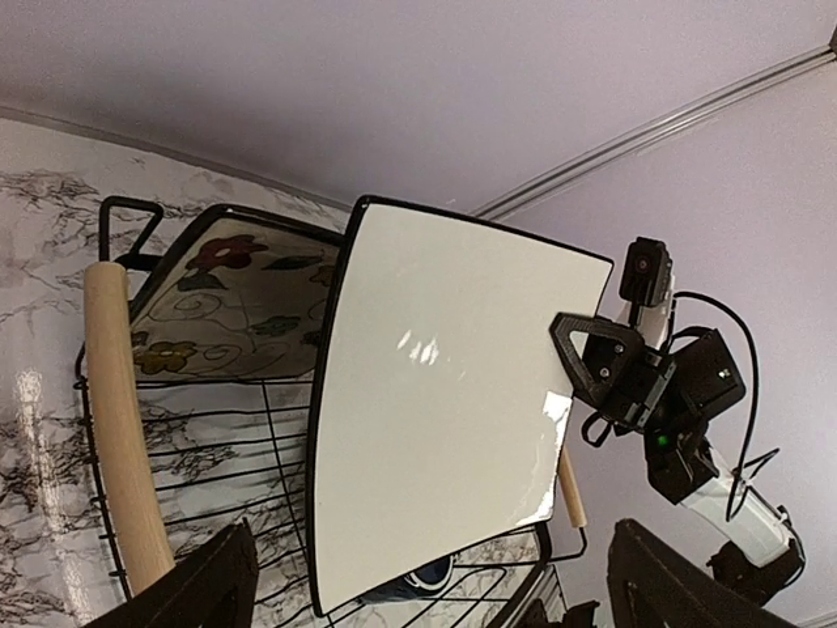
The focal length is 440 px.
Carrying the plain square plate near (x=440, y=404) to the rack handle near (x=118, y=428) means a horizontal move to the left in the frame.
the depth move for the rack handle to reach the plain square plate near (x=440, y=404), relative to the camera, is farther
